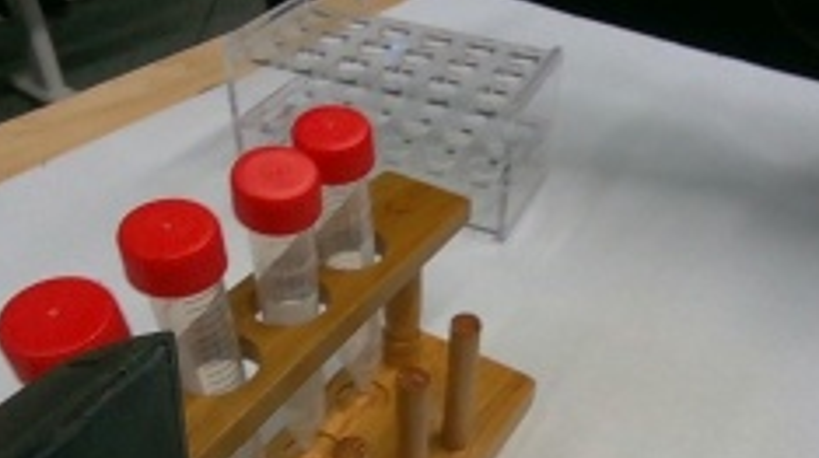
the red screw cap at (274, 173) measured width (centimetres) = 2
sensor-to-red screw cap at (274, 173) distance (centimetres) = 17
